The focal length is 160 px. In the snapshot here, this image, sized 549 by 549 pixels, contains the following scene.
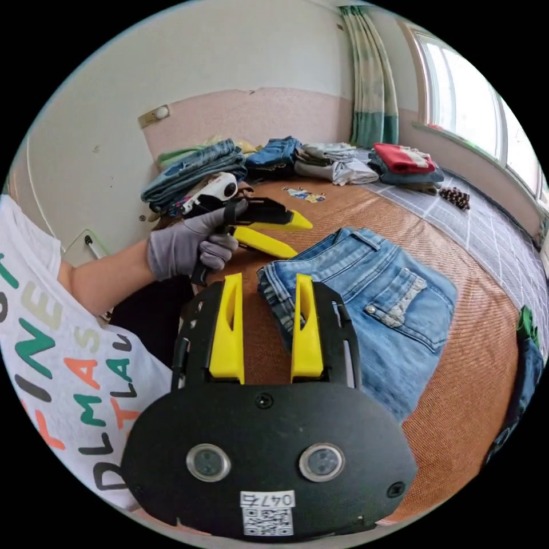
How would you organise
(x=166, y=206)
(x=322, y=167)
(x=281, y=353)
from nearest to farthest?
(x=281, y=353), (x=166, y=206), (x=322, y=167)

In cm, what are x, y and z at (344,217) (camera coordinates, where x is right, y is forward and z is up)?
(21.5, 45.6, 19.5)

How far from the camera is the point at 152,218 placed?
555mm

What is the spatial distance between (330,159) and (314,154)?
8.3 centimetres

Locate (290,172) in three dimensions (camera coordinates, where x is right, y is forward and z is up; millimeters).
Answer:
(73, 690, 526)

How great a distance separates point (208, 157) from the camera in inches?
17.62

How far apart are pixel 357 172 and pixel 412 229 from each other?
38.5cm

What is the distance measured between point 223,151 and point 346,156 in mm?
566

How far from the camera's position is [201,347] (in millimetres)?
67

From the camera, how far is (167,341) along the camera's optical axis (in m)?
0.365

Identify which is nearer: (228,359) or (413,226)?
(228,359)

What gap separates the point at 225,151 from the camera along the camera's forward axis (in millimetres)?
459

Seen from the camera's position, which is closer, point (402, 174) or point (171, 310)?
point (171, 310)

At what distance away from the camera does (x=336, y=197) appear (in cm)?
54.2

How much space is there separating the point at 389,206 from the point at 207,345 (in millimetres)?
674

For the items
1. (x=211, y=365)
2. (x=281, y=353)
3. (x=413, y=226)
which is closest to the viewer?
(x=211, y=365)

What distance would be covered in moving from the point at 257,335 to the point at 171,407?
0.230 m

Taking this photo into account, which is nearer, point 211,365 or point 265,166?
point 211,365

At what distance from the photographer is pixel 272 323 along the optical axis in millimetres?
272

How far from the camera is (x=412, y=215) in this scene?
431mm

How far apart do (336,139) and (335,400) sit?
7.084 ft

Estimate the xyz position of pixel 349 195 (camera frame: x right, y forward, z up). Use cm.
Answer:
(28.8, 54.1, 32.6)

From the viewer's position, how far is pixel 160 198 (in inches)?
17.86
